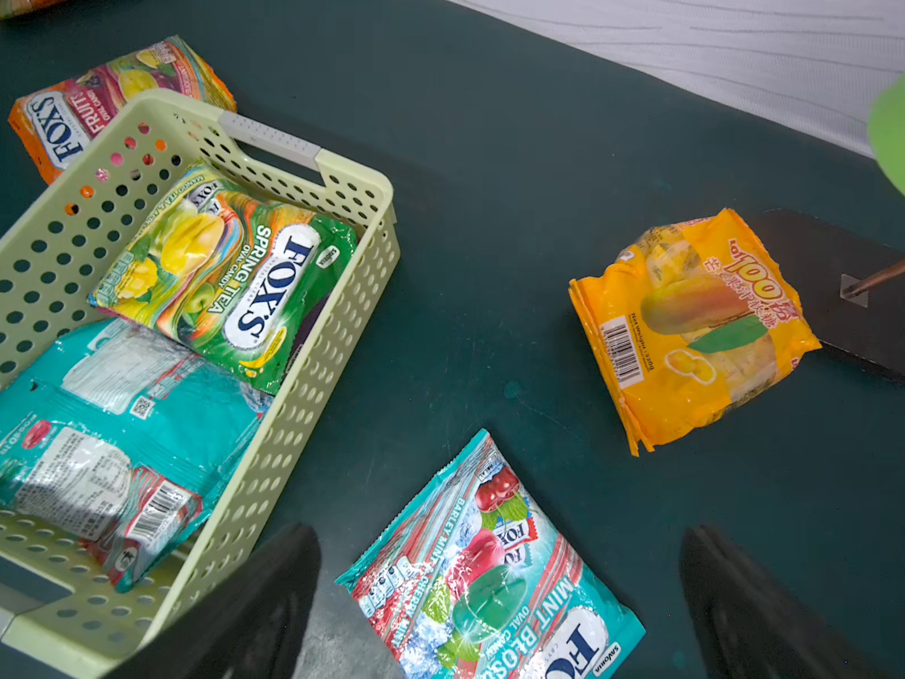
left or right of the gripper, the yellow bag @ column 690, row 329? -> right
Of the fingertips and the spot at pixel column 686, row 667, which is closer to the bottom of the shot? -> the spot at pixel column 686, row 667
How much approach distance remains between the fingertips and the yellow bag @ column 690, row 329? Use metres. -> 0.204
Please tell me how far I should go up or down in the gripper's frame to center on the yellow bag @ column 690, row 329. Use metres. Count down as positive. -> 0.042
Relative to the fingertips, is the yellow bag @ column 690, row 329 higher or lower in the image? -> higher
